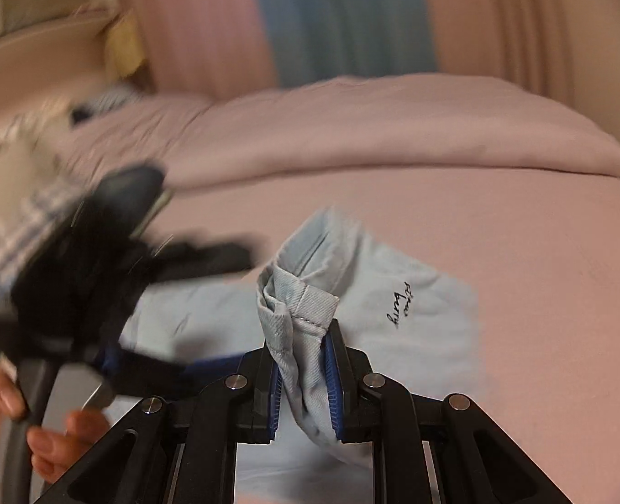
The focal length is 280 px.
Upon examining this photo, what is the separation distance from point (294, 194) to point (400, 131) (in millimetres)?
233

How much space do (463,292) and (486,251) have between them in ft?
0.278

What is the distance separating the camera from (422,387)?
7.08 inches

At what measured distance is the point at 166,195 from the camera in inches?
23.63

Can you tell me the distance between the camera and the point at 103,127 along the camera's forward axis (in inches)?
29.20

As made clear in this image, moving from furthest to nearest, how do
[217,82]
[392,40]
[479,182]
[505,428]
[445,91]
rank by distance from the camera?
[217,82]
[392,40]
[445,91]
[479,182]
[505,428]

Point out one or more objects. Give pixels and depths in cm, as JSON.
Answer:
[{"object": "light blue pants", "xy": [417, 322], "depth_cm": 21.2}, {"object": "folded pink duvet", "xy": [393, 133], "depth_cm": 47.8}]

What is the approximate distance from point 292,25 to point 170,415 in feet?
4.411

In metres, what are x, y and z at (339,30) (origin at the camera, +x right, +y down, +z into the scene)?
(0.130, -0.925, 0.906)

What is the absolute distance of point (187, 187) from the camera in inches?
24.27

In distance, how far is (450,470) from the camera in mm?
51

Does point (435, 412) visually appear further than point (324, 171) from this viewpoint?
No

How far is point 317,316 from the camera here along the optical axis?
12.0 cm

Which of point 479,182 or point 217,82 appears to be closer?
point 479,182

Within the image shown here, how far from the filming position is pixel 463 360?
7.46 inches

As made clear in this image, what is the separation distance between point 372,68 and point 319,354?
123.1 centimetres

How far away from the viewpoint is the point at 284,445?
0.171 metres

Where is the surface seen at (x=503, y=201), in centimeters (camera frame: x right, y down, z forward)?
(29.3, -7.7, 34.7)
